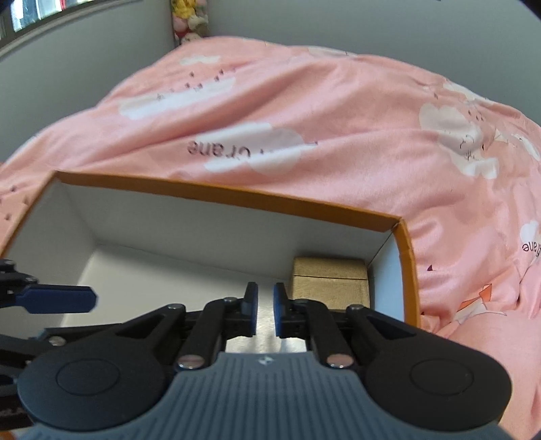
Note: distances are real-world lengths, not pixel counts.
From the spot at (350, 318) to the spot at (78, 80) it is 160.0 cm.
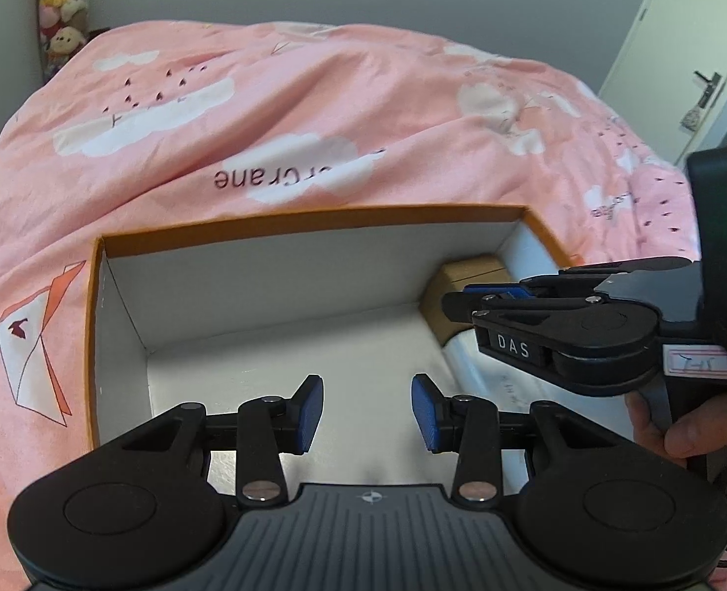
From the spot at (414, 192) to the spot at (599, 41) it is 236.8 cm.
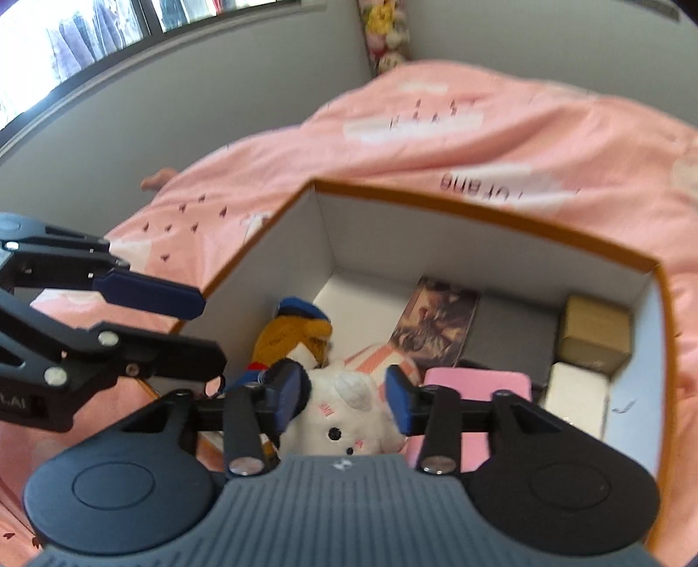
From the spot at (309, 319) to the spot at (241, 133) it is 140.5 cm.
